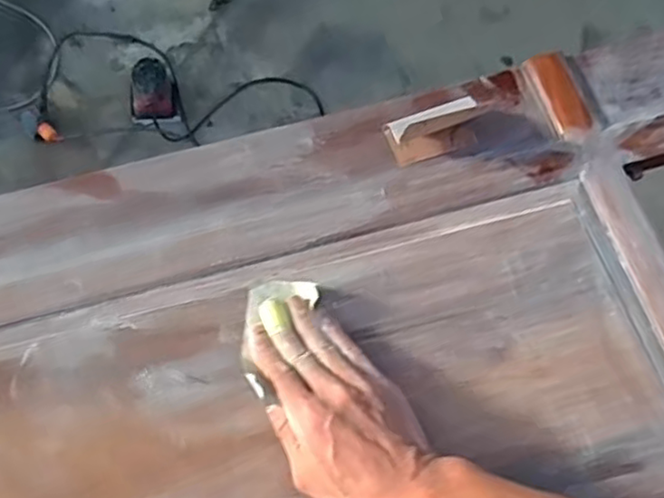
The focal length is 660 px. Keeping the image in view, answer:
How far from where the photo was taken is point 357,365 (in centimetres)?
46.2

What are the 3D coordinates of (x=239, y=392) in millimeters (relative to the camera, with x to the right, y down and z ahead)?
(-67, 105, 470)

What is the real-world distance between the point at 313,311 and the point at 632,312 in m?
0.237

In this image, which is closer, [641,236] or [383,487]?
[383,487]

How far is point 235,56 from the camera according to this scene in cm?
156.9

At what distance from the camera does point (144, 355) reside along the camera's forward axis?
46.9 cm

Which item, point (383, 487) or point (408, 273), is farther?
point (408, 273)

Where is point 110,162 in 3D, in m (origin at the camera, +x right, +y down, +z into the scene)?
(-0.500, -0.195, 1.456)

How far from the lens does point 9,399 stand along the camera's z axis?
0.439 m

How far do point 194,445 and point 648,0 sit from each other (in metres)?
1.710

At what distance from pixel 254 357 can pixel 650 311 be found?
11.76 inches

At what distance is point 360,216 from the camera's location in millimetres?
542

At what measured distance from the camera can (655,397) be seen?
1.663 feet

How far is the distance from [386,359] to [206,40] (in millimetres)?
1261

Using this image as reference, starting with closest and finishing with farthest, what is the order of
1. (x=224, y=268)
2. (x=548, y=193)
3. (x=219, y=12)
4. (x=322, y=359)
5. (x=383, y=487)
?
(x=383, y=487) < (x=322, y=359) < (x=224, y=268) < (x=548, y=193) < (x=219, y=12)

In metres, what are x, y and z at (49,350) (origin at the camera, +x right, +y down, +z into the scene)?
(-0.209, 0.075, 0.458)

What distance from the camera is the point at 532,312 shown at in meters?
0.523

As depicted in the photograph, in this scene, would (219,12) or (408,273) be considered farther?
(219,12)

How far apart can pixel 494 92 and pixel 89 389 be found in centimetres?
41.4

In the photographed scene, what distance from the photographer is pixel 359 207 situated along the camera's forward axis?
545 millimetres

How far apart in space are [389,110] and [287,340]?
22.9cm

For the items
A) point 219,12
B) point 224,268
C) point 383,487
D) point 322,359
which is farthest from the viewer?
point 219,12

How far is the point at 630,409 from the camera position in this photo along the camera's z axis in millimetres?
499
